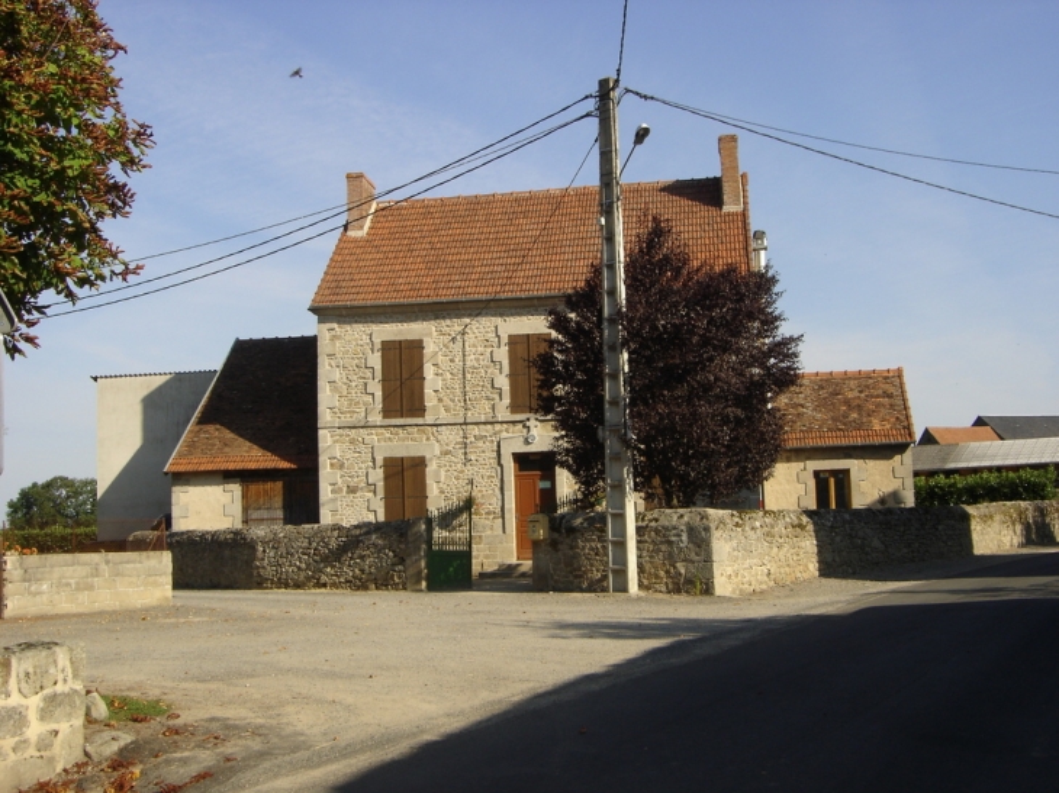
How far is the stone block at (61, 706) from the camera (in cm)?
627.3
